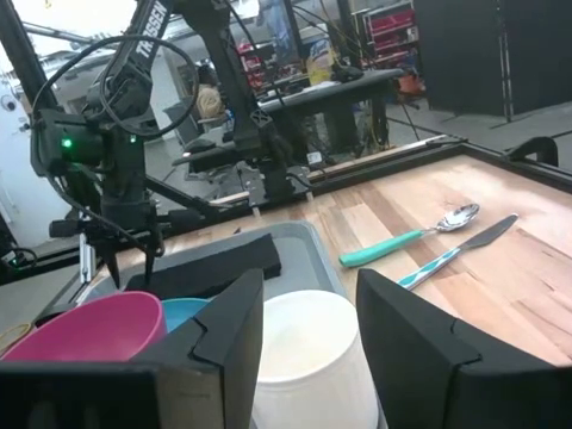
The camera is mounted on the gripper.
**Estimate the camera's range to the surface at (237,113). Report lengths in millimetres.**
695 millimetres.

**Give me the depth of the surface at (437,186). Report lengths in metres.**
0.650 metres.

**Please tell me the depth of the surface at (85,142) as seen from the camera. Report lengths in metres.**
0.449 metres.

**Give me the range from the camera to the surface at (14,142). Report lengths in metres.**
3.394 metres.

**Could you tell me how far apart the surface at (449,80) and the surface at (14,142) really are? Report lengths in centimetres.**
447.9 centimetres.

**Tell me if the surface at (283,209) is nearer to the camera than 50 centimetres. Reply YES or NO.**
NO.

